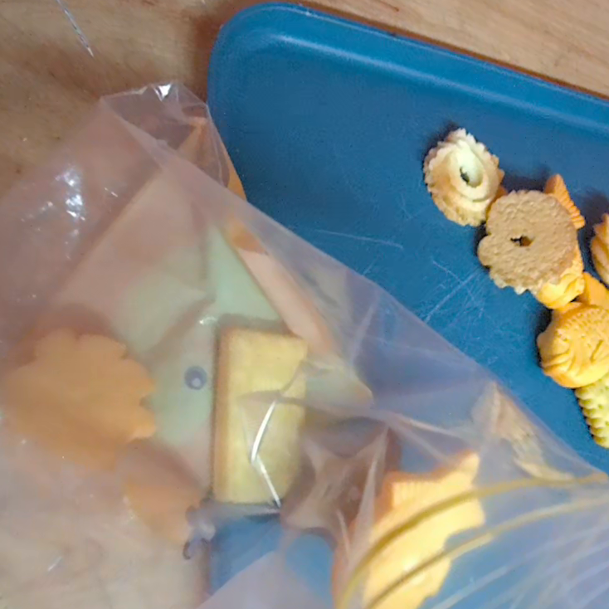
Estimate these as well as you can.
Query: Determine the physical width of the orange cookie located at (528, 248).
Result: 1.7 inches
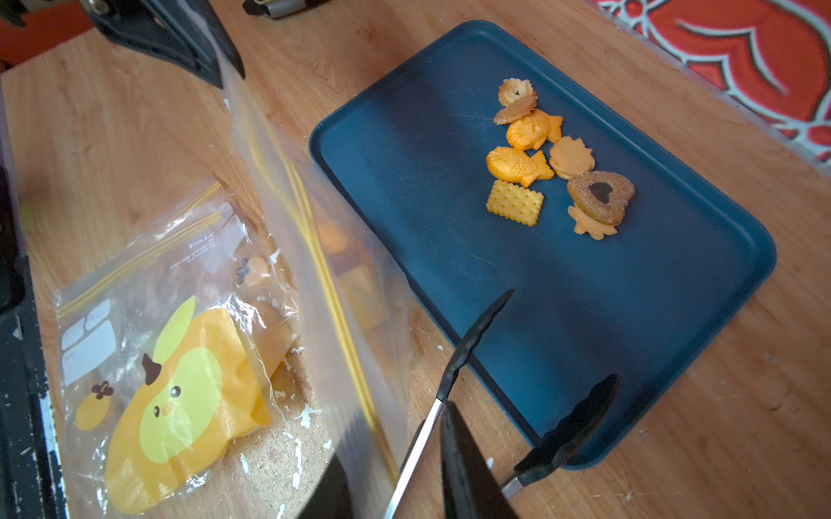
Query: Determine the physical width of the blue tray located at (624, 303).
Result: 10.8 inches
